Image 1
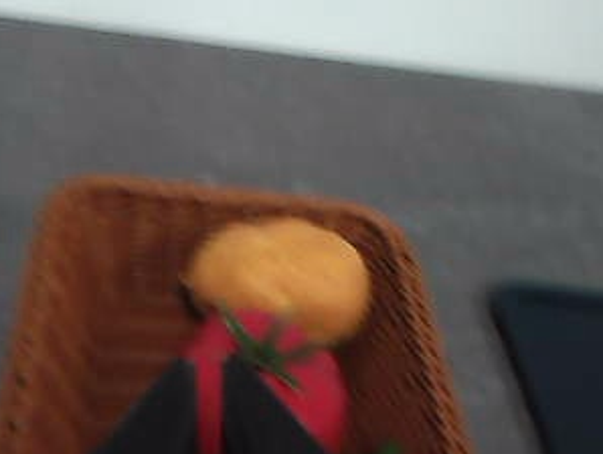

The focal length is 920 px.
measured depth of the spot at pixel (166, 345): 0.475 meters.
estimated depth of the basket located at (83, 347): 0.443 meters.
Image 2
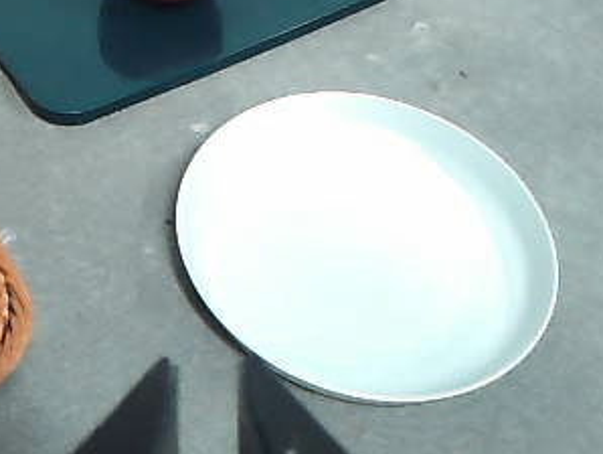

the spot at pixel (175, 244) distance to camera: 0.454 meters.
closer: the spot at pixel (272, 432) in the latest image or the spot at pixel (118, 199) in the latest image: The spot at pixel (272, 432) in the latest image.
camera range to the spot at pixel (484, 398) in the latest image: 0.433 meters.
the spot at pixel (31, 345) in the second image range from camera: 0.406 meters.
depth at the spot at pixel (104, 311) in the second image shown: 0.423 meters.
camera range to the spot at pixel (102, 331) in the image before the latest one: 0.470 meters.
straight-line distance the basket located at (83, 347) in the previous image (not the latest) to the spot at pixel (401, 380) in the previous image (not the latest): 0.153 meters.
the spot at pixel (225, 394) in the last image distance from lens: 0.409 meters.
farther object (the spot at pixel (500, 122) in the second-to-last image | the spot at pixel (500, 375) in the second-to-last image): The spot at pixel (500, 122) in the second-to-last image.
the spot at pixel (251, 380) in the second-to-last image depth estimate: 0.114 meters.
